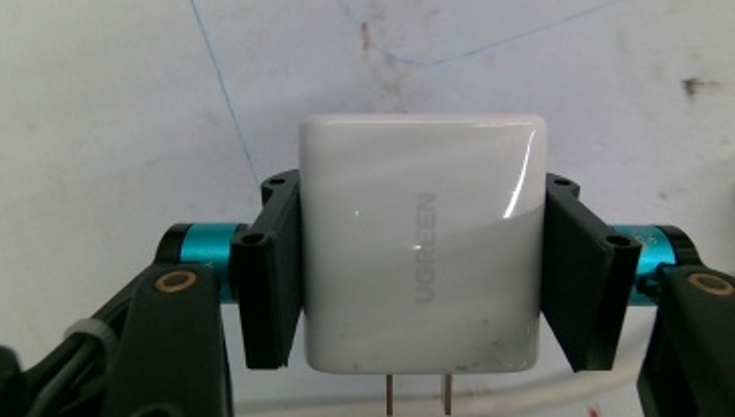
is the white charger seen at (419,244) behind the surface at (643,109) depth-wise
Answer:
no
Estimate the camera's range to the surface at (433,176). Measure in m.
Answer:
0.089
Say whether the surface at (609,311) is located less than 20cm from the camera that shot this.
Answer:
yes
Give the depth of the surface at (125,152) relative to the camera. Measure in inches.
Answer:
6.5
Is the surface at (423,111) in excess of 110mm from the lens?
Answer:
yes
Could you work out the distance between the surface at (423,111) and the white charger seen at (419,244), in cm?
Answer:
8.6
